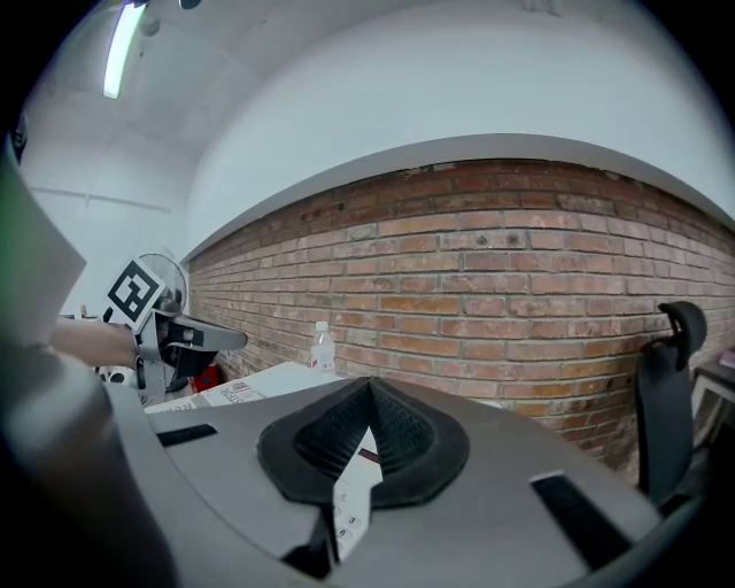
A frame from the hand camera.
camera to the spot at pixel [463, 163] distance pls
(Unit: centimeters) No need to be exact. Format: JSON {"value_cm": 41}
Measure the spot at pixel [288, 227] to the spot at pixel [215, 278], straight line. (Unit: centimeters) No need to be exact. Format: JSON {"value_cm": 99}
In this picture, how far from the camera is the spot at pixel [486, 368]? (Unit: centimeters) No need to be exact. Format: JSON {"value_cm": 40}
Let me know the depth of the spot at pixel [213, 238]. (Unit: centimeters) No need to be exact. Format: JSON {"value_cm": 94}
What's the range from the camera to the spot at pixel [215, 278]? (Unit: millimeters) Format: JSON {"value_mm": 1136}
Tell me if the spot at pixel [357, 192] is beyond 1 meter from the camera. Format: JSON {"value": false}
